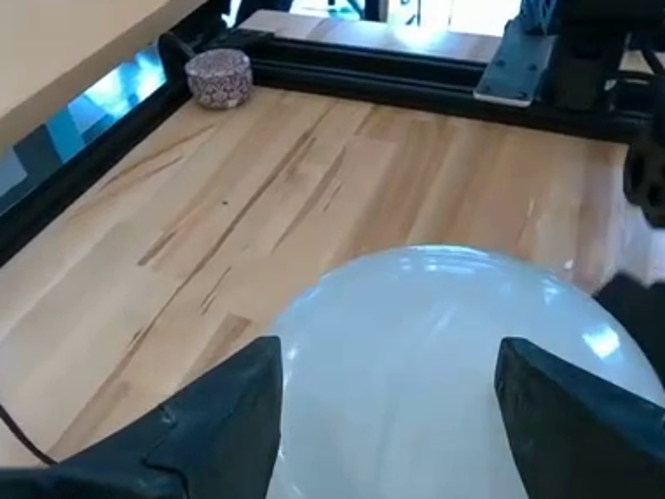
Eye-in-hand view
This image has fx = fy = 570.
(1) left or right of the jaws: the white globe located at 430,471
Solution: right
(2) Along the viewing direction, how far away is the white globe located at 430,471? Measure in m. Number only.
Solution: 0.115
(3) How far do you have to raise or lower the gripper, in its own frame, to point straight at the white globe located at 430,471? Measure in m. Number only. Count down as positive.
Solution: 0.024
